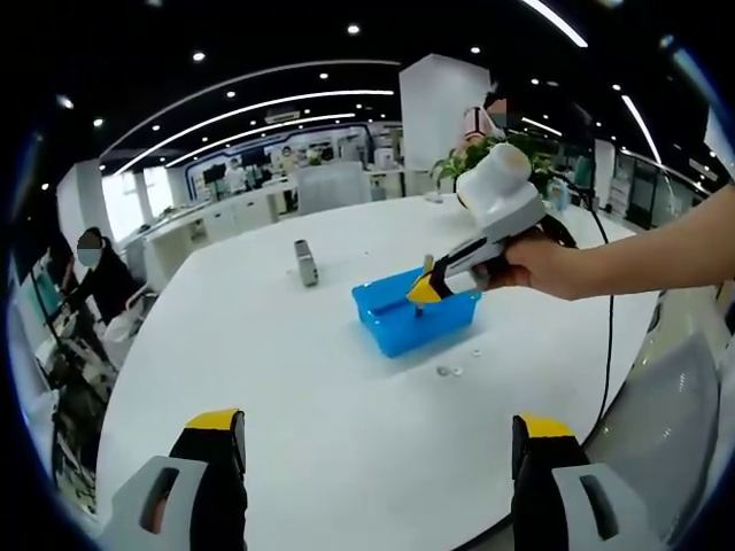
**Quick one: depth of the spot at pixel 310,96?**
312.0 centimeters, roughly.

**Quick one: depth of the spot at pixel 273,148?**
393.4 centimeters, roughly.

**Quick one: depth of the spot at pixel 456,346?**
33.1 centimeters, roughly.

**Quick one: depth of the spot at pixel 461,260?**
23.6 centimeters, roughly.

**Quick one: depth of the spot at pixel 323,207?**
148.8 centimeters, roughly.

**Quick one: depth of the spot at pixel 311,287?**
49.7 centimeters, roughly.

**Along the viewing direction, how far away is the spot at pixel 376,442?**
22.6 centimeters.

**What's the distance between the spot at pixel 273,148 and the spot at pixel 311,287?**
~494.8 centimeters

